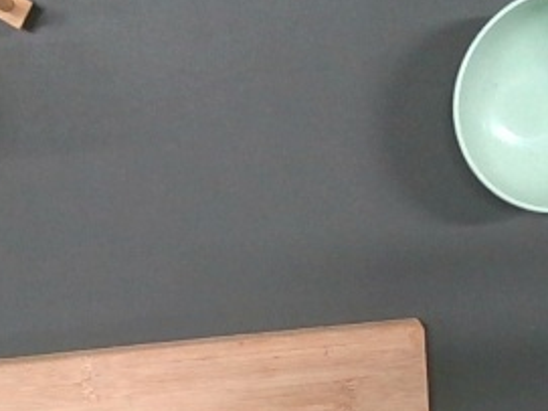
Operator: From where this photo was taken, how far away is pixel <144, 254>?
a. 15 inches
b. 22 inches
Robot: b
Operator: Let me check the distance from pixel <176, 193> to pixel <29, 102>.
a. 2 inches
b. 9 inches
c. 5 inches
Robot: c
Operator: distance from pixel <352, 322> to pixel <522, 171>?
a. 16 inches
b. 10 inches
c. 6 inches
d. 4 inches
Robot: c
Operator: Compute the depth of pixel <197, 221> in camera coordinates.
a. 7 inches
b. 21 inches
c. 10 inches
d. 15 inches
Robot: b
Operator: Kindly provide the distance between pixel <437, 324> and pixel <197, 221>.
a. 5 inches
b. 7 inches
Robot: b
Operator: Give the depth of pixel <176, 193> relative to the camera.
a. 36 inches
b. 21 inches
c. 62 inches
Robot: b
